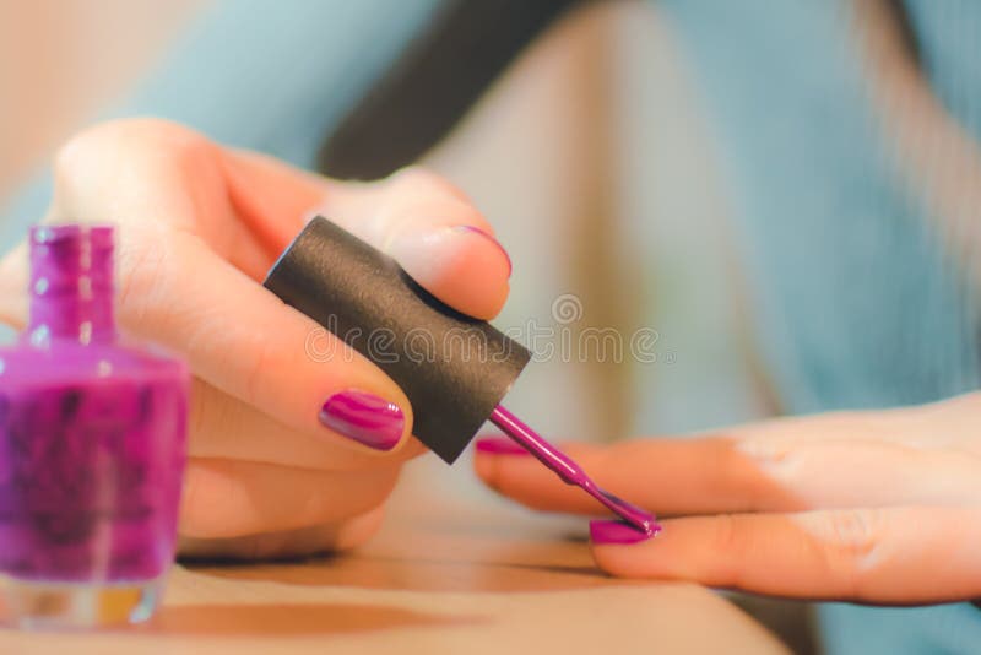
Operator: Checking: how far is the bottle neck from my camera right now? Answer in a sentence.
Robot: The depth of the bottle neck is 19.9 cm.
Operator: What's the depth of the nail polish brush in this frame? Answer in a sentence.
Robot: Relative to the camera, the nail polish brush sits at a depth of 23.4 cm.
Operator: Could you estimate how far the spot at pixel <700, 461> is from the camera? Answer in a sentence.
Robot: The spot at pixel <700, 461> has a depth from the camera of 29.2 cm.
